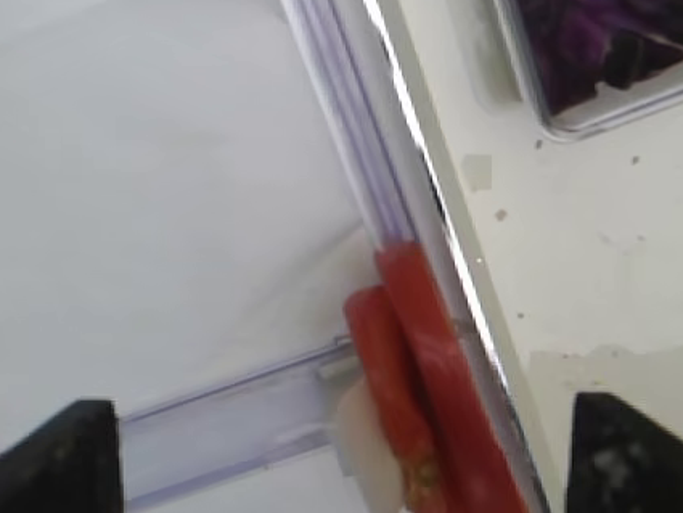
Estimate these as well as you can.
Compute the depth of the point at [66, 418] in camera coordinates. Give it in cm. approximately 10.7 cm
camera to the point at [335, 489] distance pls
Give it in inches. approximately 11.1 in
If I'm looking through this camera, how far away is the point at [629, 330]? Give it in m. approximately 0.263 m
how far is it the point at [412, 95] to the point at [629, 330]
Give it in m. approximately 0.106 m
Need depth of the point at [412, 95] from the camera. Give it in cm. approximately 24.3 cm
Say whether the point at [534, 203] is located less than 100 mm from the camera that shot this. no
